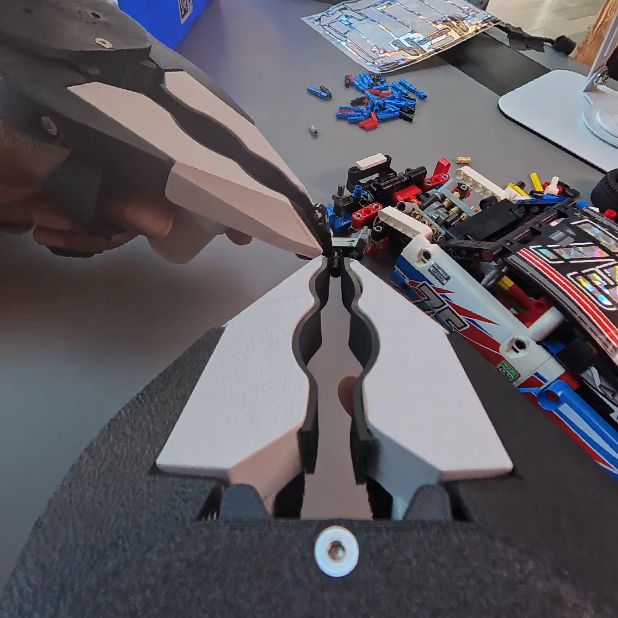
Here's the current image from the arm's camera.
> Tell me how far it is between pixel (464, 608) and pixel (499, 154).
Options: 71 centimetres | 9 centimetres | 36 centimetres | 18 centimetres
36 centimetres
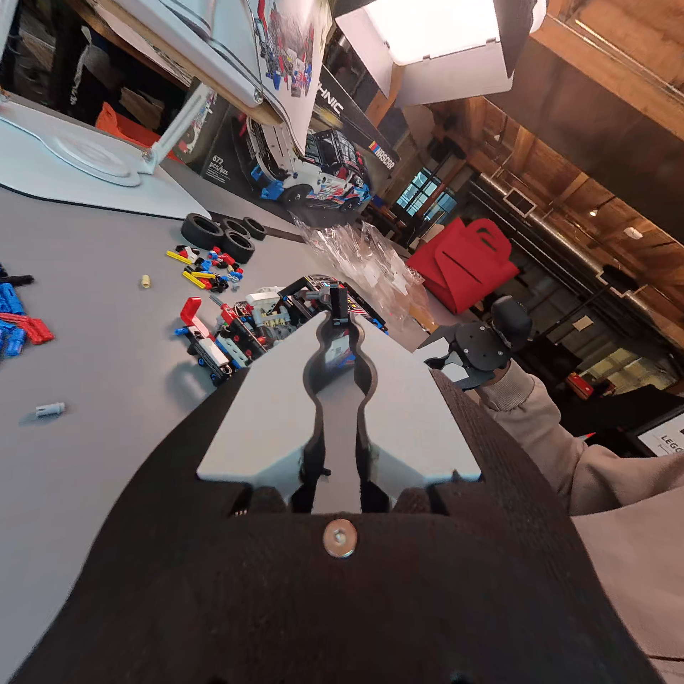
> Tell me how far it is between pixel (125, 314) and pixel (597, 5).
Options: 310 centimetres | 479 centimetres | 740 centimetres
479 centimetres
